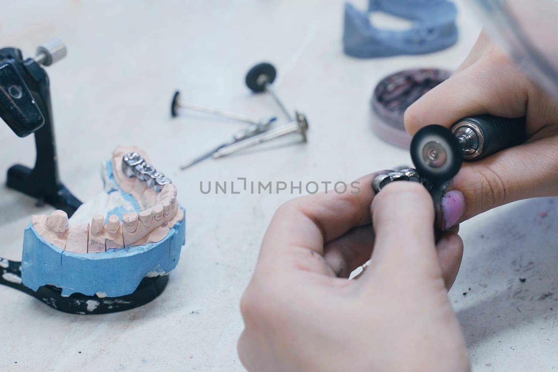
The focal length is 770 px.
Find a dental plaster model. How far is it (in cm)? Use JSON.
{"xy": [109, 237], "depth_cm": 29.9}
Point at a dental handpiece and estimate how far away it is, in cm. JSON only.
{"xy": [462, 144], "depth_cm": 29.5}
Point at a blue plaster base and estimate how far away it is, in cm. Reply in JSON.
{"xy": [98, 265], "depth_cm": 29.8}
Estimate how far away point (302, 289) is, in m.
0.248
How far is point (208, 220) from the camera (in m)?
0.374
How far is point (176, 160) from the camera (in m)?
0.418
